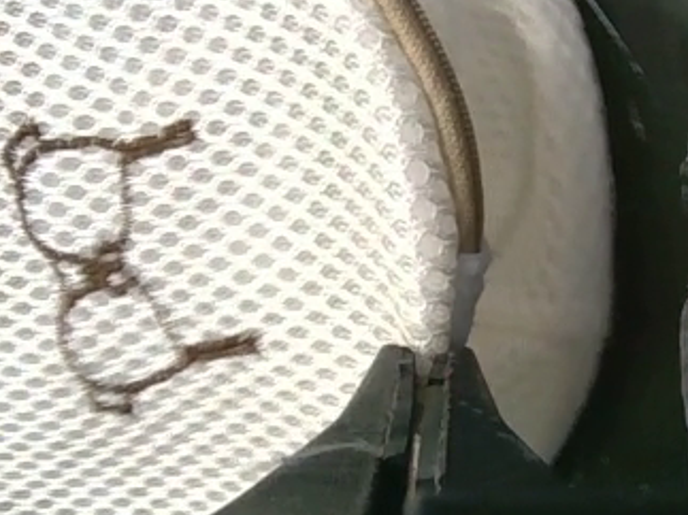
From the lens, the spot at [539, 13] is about 18 centimeters away.
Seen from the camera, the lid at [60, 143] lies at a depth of 17 centimeters.
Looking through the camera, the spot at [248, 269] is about 17 centimeters away.
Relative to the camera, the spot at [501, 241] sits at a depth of 18 centimeters.
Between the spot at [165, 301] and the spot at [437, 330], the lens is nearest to the spot at [437, 330].
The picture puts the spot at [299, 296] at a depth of 16 centimeters.
